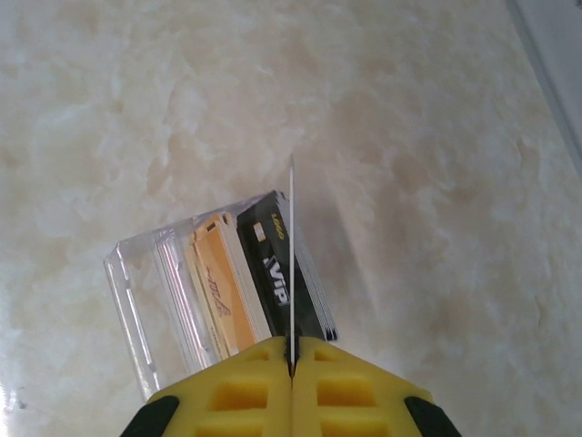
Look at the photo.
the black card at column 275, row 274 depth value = 0.222 m.
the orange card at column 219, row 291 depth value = 0.220 m.
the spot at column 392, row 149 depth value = 0.329 m.
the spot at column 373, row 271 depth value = 0.299 m.
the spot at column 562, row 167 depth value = 0.375 m.
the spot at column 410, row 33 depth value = 0.363 m.
